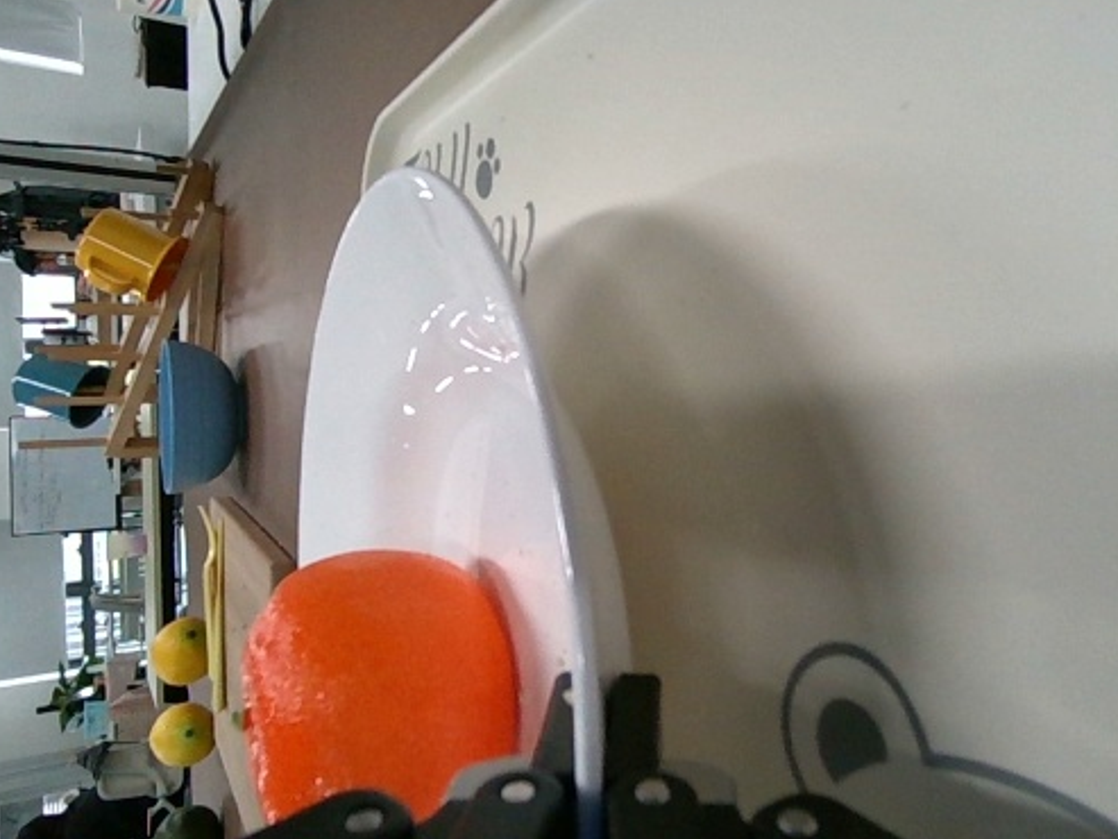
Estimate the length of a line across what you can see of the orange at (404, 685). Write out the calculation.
Actual size ≈ 6.7 cm
Edges: (243, 688), (518, 683)
Size in pixels = √((518 − 243)² + (688 − 683)²) = 275 px
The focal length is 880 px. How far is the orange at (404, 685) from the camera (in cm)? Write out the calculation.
Distance = focal length × actual size ÷ size in pixels = 880 × 6.7 ÷ 275 = 21.4 cm
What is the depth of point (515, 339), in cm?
14.6
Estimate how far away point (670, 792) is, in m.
0.12
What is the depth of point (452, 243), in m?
0.22
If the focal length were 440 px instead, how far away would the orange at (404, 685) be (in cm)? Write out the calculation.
Distance = focal length × actual size ÷ size in pixels = 440 × 6.7 ÷ 275 = 10.7 cm
